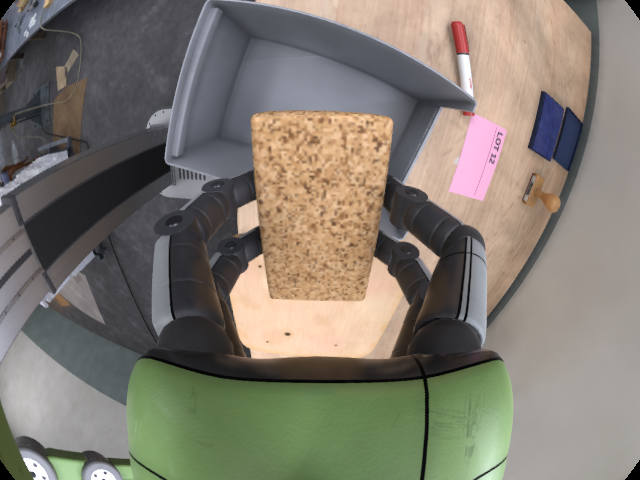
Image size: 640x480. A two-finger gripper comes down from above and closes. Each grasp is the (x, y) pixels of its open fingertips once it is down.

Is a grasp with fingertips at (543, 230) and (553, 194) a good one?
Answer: No

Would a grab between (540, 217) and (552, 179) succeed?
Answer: Yes

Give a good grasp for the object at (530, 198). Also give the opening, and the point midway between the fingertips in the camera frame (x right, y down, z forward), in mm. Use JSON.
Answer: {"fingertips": [[545, 180], [546, 214]], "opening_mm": 71, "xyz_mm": [385, -71, 260]}

